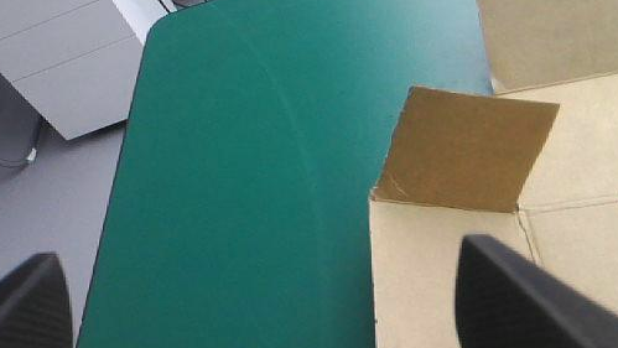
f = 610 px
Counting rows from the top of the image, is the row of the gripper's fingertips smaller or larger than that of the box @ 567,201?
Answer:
Larger.
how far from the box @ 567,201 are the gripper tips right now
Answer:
347 mm.
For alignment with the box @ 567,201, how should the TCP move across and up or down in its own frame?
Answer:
205 mm to the right; 115 mm down.
